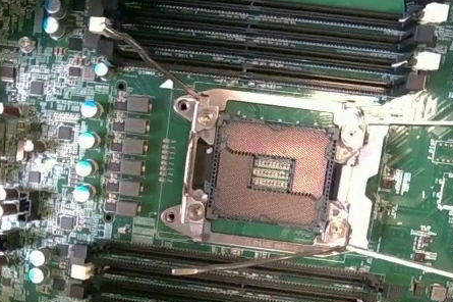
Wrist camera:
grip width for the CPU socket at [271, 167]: 2in
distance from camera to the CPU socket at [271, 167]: 8in
